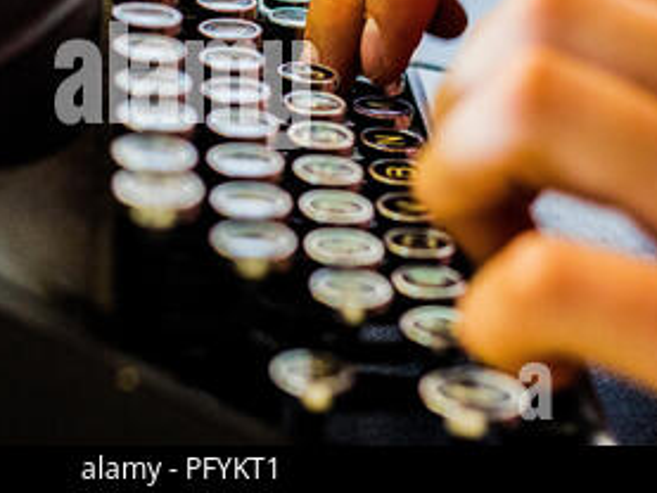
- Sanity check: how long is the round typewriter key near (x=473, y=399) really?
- 0.015 meters
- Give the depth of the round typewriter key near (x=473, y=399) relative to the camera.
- 0.265 meters
